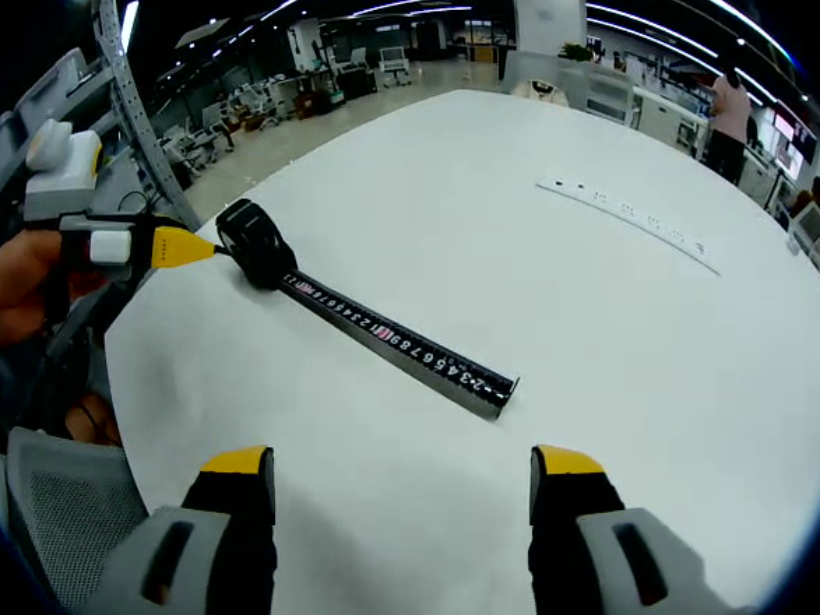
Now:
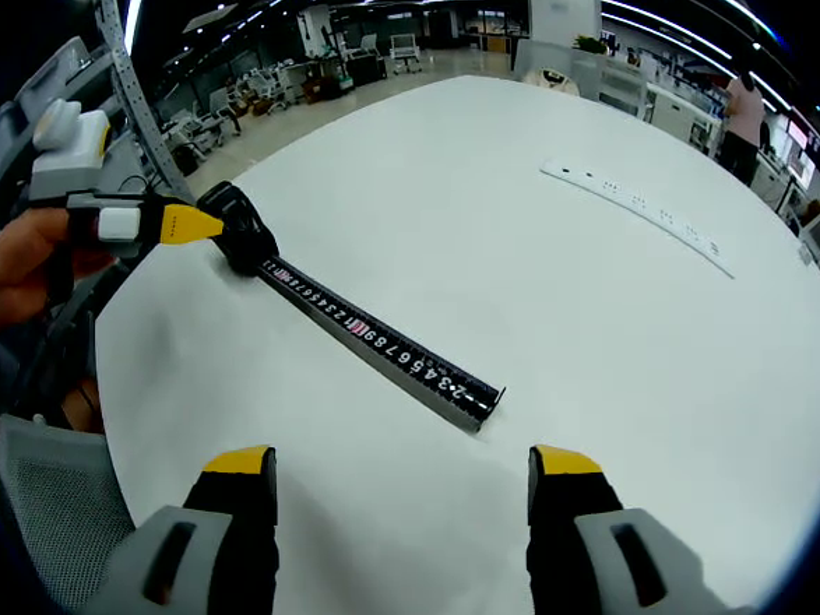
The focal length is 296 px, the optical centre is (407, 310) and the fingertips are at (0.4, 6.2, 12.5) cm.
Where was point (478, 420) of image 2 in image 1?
[498, 407]
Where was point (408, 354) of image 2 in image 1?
[431, 354]
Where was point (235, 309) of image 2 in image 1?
[256, 322]
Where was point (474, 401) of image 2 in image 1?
[493, 391]
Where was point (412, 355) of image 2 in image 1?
[435, 355]
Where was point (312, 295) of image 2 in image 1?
[336, 306]
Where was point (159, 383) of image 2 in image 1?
[179, 395]
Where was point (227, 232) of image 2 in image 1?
[246, 249]
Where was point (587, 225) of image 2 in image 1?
[581, 234]
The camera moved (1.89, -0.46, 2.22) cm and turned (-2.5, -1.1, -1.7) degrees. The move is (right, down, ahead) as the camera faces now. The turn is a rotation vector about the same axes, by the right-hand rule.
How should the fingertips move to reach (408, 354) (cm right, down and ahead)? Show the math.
In image 1: (431, 354)
Lens distortion: small
Without the rotation = (431, 354) rotated by (2.5, 1.1, 1.7) degrees = (435, 342)
Parallax in x = 435 - 408 = 27 px
Pixels from centre = 435 - 407 = 28 px
Depth = (focal length * move right - pixels from centre * move ahead) / parallax = (296 * 1.89 - 28 * 2.22) / 27 = (559.44 - 62.16) / 27 = 497.28 / 27 = 18.4 cm
Right of the camera = (x - centre x) * depth / focal length = (408 - 407) * 18.4 / 296 = 0.1 cm
Down from the camera = (y - centre y) * depth / focal length = (354 - 310) * 18.4 / 296 = 2.7 cm
From the fingertips = (right, down, depth) - fingertips = (0.1, 2.7, 18.4) - (0.4, 6.2, 12.5) = (-0.3, -3.5, 5.9) cm
Between the fingers? no
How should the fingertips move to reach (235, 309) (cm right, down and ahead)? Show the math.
In image 1: (256, 322)
Lens distortion: too large to triangulate
Estimated depth ~ 23.9 cm
Right of the camera ~ -15.7 cm
Down from the camera ~ -0.1 cm
From the fingertips = (right, down, depth) - fingertips = (-15.7, -0.1, 23.9) - (0.4, 6.2, 12.5) = (-16.1, -6.3, 11.4) cm
Between the fingers? no
